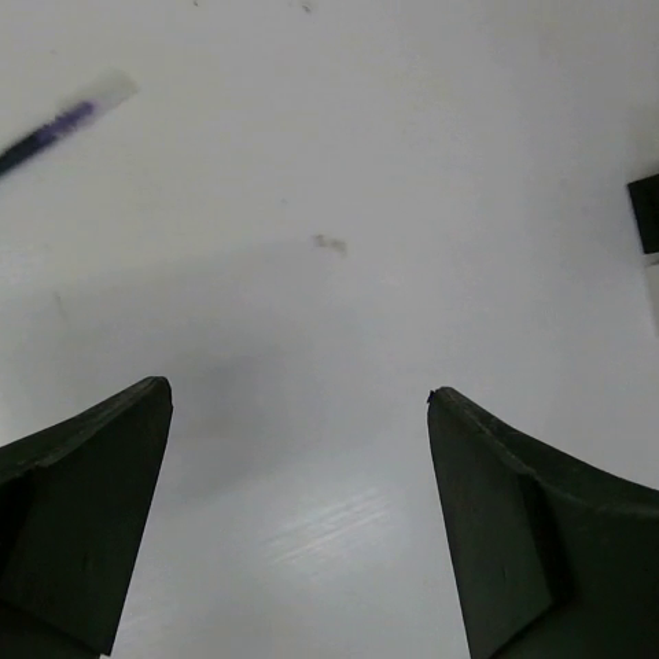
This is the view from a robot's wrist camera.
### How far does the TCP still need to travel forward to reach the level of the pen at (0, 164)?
16.3 centimeters

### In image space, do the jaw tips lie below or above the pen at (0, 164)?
Below

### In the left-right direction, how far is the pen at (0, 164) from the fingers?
Left 16.2 centimeters

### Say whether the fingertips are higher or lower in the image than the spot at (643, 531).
Higher

